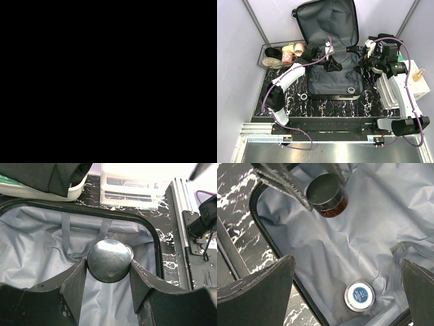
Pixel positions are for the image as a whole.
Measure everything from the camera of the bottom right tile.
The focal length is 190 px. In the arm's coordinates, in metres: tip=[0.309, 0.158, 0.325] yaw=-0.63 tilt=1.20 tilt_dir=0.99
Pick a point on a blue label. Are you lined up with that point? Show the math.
Blue label: at (359, 296)
Going straight down, the gripper lands at: (363, 290)
Error right in the picture: about -0.008 m
Error up in the picture: about -0.012 m
Picture right, in the arm's axes = (cos(yaw), sin(yaw)) = (cos(-0.63), sin(-0.63)) = (0.808, -0.589)
Picture up, in the arm's axes = (-sin(yaw), cos(yaw)) = (0.589, 0.808)
Move = error right * picture right + error up * picture up = -0.008 * (0.808, -0.589) + (-0.012) * (0.589, 0.808) = (-0.014, -0.005) m
Target = tip + move = (0.309, 0.158) + (-0.014, -0.005) = (0.295, 0.153) m
Length of the move = sqrt((-0.014)^2 + (-0.005)^2) = 0.015 m
Lined up (within 0.02 m)? 0.015 < 0.02, so yes
